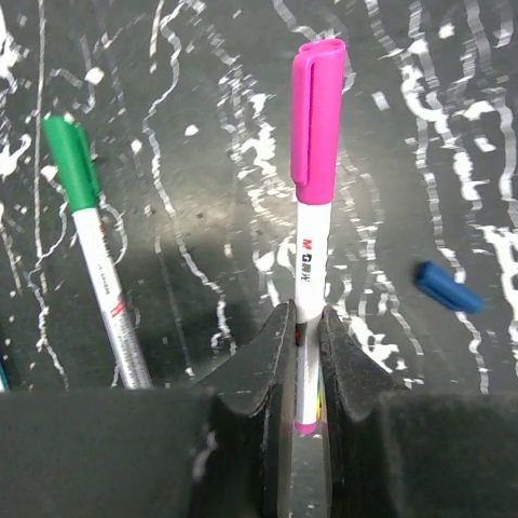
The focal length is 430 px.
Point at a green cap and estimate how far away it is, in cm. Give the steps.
Location: (67, 140)
Edge pixels: (59, 117), (89, 207)
Apparent size = sqrt((89 - 59)**2 + (207 - 117)**2) = 95 px
True size ~ 4.0 cm
Distance from the camera = focal length * true size / apparent size = 430 * 4.0 / 95 = 18.1 cm
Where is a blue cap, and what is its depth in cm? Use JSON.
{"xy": [434, 281], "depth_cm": 23.1}
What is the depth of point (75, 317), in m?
0.195
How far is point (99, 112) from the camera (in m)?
0.195
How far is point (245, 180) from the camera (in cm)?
21.3
